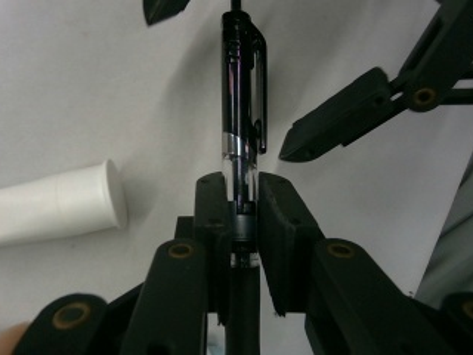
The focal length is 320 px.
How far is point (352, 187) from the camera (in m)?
0.152
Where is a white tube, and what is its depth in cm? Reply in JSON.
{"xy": [12, 215], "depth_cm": 11.3}
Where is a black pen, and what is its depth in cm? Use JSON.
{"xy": [241, 111], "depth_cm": 9.2}
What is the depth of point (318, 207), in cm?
14.9
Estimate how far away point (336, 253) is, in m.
0.068
